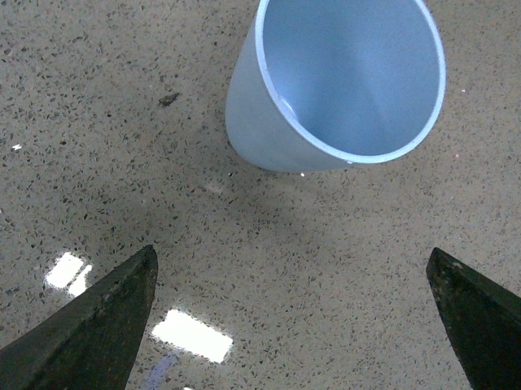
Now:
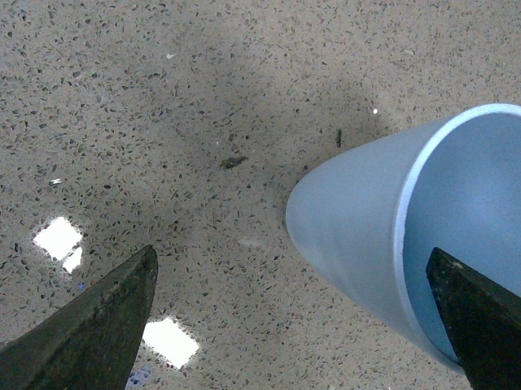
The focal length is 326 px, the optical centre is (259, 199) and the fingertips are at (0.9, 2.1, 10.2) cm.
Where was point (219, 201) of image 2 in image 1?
[166, 136]
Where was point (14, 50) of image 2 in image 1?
out of view
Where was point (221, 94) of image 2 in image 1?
[142, 43]
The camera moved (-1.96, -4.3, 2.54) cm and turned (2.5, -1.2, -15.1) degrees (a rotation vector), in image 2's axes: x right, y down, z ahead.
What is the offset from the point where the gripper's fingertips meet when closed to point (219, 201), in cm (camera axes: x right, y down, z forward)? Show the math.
In image 1: (166, 136)
Lens distortion: small
With the camera's turn undone = (166, 136) rotated by (-2.5, 1.2, 15.1) degrees = (192, 130)
Parallax in y = 130 - 201 = -71 px
Pixels from centre = 130 - 199 = -69 px
Depth = (focal length * move down - pixels from centre * move ahead) / parallax = (326 * (-4.3) - (-69) * 2.54) / (-71) = (-1401.8 - (-175.26)) / (-71) = -1226.54 / (-71) = 17.3 cm
Right of the camera = (x - centre x) * depth / focal length = (219 - 259) * 17.3 / 326 = -2.1 cm
Down from the camera = (y - centre y) * depth / focal length = (201 - 199) * 17.3 / 326 = 0.1 cm
From the fingertips = (right, down, depth) - fingertips = (-2.1, 0.1, 17.3) - (0.9, 2.1, 10.2) = (-3.0, -2.0, 7.1) cm
Between the fingers? no
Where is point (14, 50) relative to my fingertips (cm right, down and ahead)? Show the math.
In image 1: out of view, so can't triangulate
Estimated depth ~ 14.0 cm
Right of the camera ~ -10.7 cm
Down from the camera ~ -6.5 cm
From the fingertips = (right, down, depth) - fingertips = (-10.7, -6.5, 14.0) - (0.9, 2.1, 10.2) = (-11.6, -8.6, 3.8) cm
Between the fingers? no
